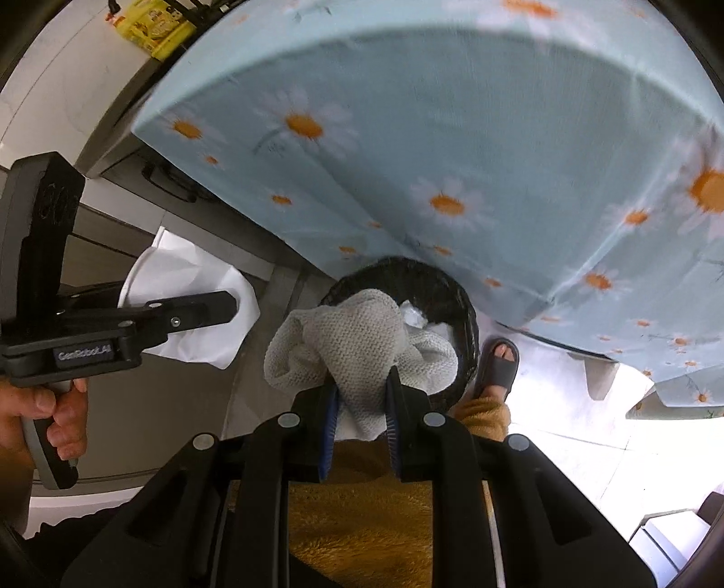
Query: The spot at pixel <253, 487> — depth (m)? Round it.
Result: 0.05
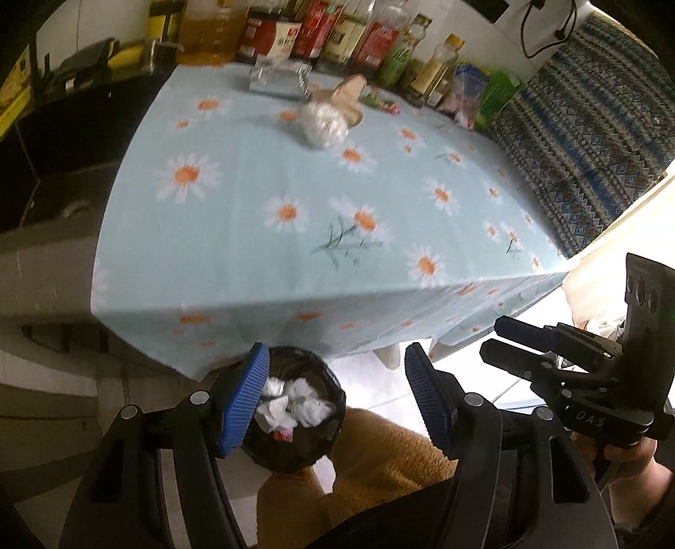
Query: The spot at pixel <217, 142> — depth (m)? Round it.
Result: 0.22
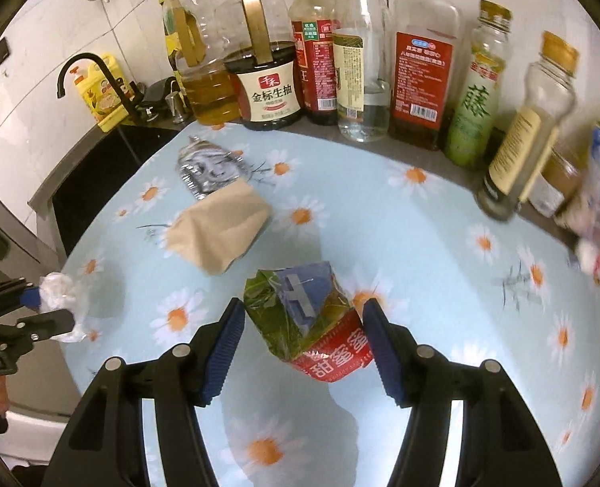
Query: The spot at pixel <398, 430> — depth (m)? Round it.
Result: 0.12
